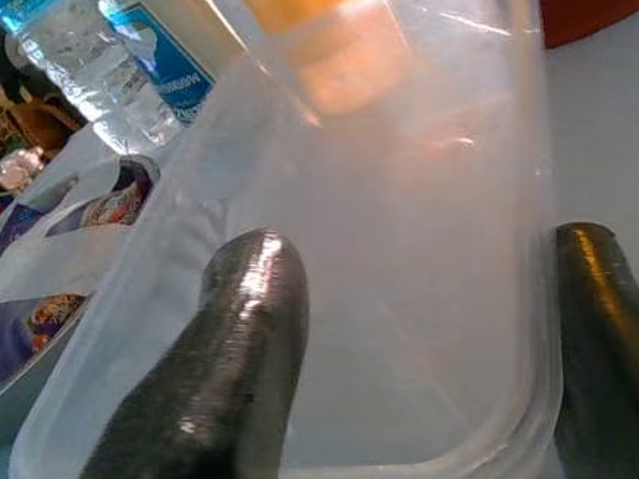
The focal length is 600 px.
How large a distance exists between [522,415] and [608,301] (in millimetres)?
19

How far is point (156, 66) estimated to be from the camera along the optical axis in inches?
11.66

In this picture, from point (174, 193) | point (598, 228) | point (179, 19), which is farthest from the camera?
point (179, 19)

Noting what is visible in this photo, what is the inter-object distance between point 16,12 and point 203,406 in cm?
34.1

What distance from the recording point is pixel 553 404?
0.08 m

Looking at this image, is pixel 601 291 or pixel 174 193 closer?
pixel 601 291

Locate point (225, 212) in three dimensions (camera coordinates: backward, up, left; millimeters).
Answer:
(-223, 10, 34)

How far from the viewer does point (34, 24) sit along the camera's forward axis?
338 millimetres

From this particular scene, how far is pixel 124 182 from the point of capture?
0.896ft

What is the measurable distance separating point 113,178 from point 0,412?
115mm

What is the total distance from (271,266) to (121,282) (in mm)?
110

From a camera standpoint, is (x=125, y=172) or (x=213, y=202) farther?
(x=125, y=172)

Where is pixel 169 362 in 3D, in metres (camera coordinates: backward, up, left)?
(-0.069, -0.014, 0.017)

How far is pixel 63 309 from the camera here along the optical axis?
21.6 cm

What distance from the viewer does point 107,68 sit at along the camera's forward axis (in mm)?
356

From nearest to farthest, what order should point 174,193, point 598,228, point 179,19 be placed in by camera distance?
point 598,228
point 174,193
point 179,19

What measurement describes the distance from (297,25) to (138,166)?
9.4 centimetres

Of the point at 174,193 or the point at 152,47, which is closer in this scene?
the point at 174,193

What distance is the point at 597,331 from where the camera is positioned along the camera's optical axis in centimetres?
7.0

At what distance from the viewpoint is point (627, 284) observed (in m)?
0.07

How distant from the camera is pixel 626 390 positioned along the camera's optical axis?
0.06 meters

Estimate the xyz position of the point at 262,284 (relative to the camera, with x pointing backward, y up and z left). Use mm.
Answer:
(-81, -6, 8)

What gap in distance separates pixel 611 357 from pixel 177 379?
0.160 feet
